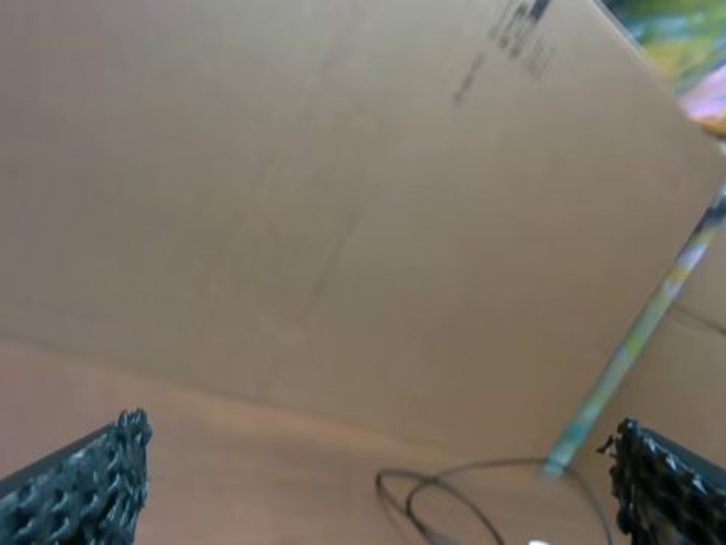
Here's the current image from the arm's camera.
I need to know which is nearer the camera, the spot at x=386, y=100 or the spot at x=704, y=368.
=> spot at x=386, y=100
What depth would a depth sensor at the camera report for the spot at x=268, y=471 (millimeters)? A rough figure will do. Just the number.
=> 567
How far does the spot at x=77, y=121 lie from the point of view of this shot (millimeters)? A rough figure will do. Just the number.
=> 525
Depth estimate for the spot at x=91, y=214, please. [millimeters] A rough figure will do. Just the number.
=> 557
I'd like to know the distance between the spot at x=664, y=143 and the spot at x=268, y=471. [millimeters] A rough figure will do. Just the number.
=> 885
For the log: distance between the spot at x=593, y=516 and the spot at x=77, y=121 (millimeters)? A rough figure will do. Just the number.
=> 1070
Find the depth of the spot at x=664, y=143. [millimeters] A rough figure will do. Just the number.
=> 893
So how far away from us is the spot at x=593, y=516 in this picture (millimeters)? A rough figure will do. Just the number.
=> 940
